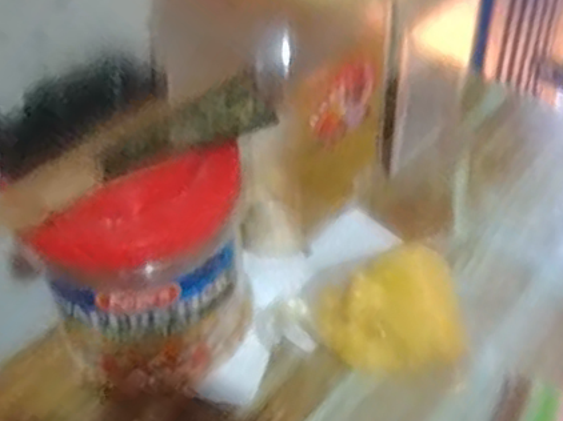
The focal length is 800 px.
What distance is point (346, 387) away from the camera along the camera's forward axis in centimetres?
57.7

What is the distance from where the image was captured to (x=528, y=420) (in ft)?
1.772

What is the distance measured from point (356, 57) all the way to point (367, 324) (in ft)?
0.639

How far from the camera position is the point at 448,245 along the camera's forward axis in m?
0.668

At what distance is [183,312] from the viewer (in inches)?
21.27

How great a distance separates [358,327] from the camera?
58.4 centimetres

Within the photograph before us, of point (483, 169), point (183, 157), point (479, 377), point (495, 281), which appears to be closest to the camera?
point (183, 157)

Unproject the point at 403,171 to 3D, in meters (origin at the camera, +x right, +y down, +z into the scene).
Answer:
(0.111, -0.036, 0.719)

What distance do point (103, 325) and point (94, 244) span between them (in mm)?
74

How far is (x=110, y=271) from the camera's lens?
497 mm

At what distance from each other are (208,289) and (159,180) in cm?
9.0

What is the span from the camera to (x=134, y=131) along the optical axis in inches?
19.27

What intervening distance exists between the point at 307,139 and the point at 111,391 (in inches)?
8.83

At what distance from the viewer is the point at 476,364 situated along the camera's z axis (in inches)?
22.80

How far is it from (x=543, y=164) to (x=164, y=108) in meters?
0.408

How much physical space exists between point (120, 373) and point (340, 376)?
0.155m

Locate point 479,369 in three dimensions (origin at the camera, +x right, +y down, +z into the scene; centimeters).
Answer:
(14.6, 11.8, 57.6)

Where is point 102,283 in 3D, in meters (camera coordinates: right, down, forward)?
(-0.107, 0.044, 0.500)

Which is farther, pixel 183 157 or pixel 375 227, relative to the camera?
pixel 375 227

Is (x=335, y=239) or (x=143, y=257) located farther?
(x=335, y=239)

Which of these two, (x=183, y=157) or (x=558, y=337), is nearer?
(x=183, y=157)

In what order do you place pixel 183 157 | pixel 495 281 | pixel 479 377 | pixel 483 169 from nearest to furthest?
pixel 183 157 → pixel 479 377 → pixel 495 281 → pixel 483 169

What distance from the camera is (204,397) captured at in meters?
0.571
